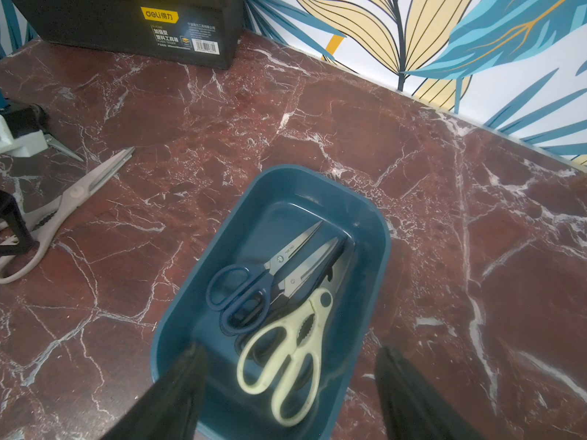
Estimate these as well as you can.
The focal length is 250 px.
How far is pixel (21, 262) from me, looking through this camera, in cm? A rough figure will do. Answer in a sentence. The depth is 28 cm.
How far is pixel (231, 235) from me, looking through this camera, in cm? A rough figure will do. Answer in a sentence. The depth is 27 cm.
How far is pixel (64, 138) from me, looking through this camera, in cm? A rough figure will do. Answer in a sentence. The depth is 35 cm.
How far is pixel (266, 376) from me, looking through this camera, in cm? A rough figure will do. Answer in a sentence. The depth is 23 cm.
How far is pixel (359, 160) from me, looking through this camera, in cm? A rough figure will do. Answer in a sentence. The depth is 39 cm.
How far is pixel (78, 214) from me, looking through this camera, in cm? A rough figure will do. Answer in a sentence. The depth is 31 cm.
